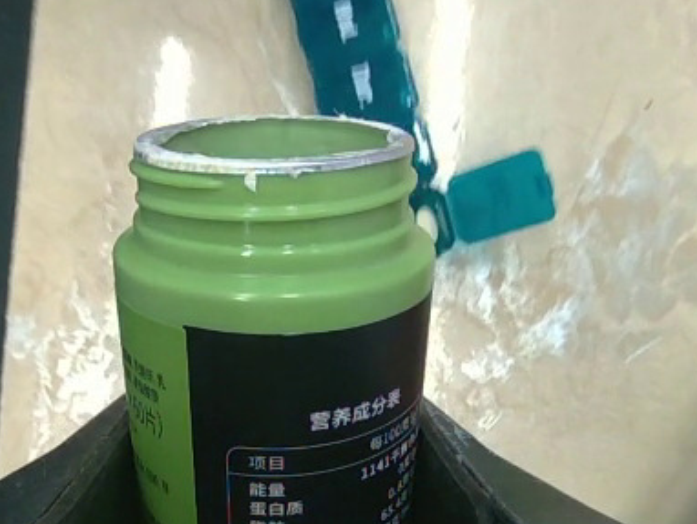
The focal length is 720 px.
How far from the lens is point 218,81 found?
0.320m

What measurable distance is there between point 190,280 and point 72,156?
0.819ft

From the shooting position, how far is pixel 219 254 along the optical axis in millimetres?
91

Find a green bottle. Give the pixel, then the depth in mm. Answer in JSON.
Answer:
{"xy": [270, 422], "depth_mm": 96}

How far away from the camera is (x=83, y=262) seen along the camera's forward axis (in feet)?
1.015

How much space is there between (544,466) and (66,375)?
21.1cm

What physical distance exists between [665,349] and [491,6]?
0.166 m

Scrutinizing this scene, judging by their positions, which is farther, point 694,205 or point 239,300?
point 694,205

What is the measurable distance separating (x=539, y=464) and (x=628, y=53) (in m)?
0.181

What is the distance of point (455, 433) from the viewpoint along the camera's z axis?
11.9cm

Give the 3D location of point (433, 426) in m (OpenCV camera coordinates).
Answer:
(0.014, 0.028, 0.122)

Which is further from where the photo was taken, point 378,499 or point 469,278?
point 469,278

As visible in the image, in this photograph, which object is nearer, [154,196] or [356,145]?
[154,196]

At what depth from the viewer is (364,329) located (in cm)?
9.6

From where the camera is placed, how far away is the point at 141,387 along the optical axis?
10.2 cm

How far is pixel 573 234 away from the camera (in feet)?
1.046

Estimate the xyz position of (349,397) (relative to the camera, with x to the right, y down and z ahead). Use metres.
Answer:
(0.000, 0.019, 0.098)

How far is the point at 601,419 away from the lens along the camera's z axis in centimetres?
31.1
